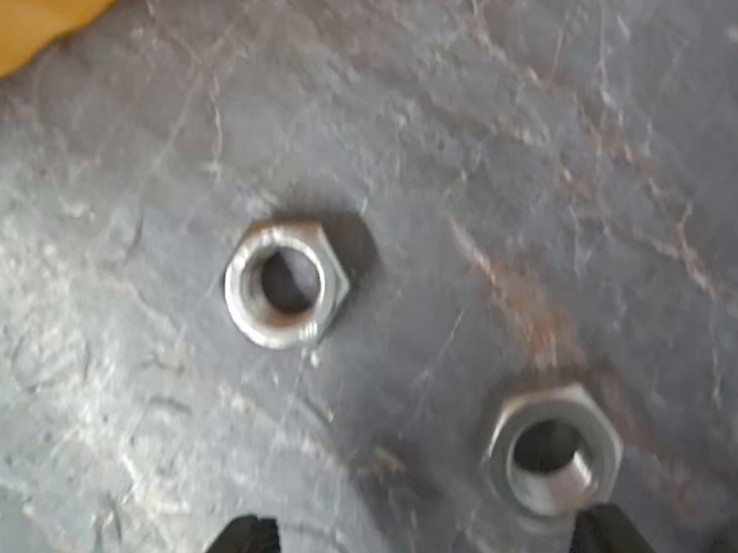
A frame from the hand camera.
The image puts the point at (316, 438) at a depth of 12.6 cm.
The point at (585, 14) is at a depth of 11.2 cm.
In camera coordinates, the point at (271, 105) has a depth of 12.0 cm.
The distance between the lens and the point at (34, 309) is 12.8 cm.
